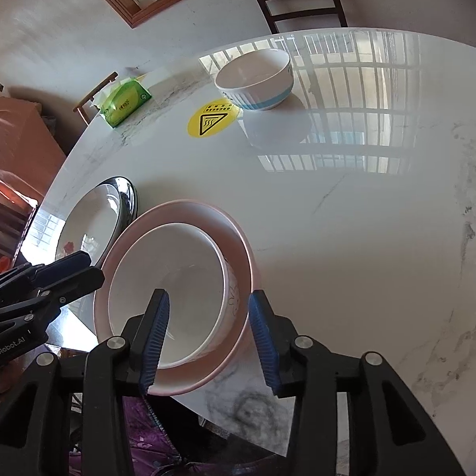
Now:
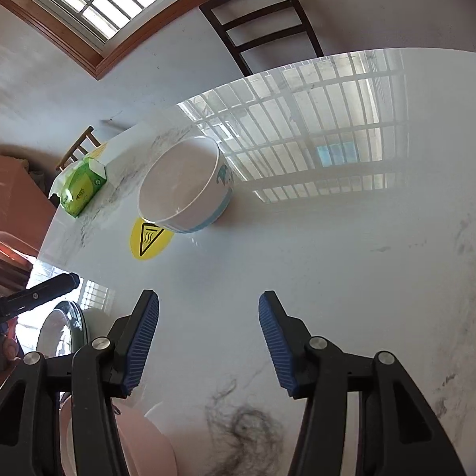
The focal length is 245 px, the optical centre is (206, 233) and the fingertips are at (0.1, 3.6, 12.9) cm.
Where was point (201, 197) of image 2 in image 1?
[272, 79]
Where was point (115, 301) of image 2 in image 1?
[171, 175]
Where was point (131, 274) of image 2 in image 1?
[190, 150]
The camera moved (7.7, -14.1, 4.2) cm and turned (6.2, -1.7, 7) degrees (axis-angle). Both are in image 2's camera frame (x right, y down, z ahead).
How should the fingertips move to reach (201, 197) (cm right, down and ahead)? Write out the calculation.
Match in image 1: (272, 79)
Lens distortion: too large to triangulate
Estimated depth: about 21.6 cm
Right of the camera = (x - centre x) * depth / focal length = (201 - 206) * 21.6 / 245 = -0.4 cm
Down from the camera = (y - centre y) * depth / focal length = (197 - 233) * 21.6 / 245 = -3.2 cm
From the fingertips = (right, down, depth) - fingertips = (-0.4, -3.2, 21.6) - (0.1, 3.6, 12.9) = (-0.5, -6.8, 8.7) cm
Would the fingertips close on that exact spot? no
